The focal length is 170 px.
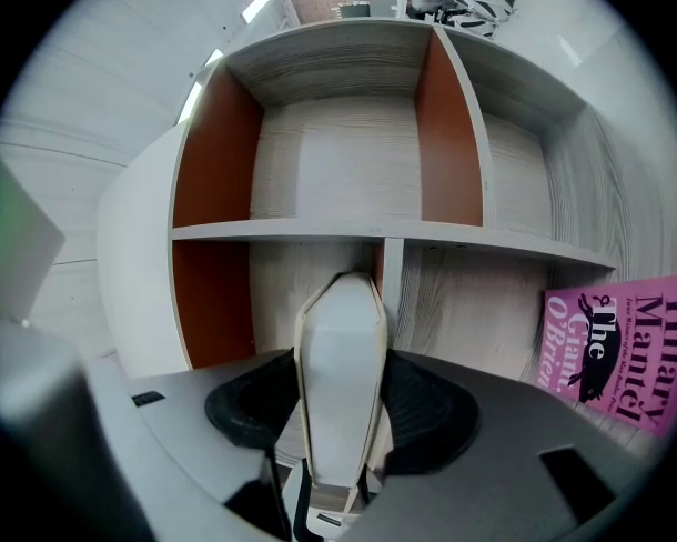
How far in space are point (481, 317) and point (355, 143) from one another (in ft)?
1.07

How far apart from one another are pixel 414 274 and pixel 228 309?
273mm

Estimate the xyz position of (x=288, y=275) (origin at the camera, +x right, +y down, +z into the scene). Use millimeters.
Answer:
(-77, 8, 248)

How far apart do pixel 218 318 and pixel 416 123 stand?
40.5 cm

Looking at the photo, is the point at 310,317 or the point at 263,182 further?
the point at 263,182

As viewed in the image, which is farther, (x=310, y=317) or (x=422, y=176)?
(x=422, y=176)

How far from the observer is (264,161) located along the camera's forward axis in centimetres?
22.7

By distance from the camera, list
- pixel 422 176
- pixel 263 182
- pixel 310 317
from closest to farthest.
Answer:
pixel 310 317 → pixel 422 176 → pixel 263 182

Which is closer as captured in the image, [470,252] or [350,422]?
[350,422]

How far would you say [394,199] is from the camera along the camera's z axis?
210mm

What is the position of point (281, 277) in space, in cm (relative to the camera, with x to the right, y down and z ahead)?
(-8.8, 1.0, 25.0)

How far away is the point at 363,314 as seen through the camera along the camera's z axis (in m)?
0.09

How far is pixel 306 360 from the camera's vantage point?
0.08 meters

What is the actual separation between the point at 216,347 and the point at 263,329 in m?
0.08

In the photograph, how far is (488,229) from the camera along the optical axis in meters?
0.09

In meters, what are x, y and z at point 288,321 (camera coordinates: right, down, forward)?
(-0.082, 0.082, 0.260)

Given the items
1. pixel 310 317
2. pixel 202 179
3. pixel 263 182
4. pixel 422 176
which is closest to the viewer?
pixel 310 317

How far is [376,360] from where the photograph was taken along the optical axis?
8.0 cm

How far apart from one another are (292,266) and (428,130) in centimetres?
26.1

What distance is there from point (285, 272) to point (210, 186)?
158 millimetres

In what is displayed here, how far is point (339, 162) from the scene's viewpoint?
0.21 meters

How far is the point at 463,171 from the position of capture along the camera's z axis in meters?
0.11

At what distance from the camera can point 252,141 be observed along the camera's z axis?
21.3 centimetres
